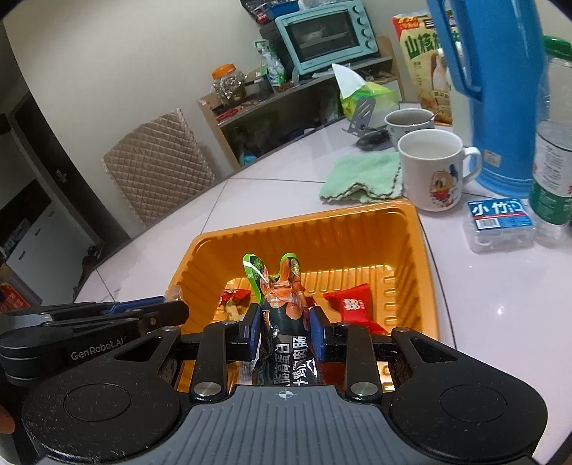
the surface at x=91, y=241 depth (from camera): 259.6 cm
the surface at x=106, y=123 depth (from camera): 101.4 cm
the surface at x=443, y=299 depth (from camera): 22.7 cm
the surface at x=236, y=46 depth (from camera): 102.6 cm
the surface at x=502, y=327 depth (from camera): 17.9 cm
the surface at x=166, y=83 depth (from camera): 102.7 cm
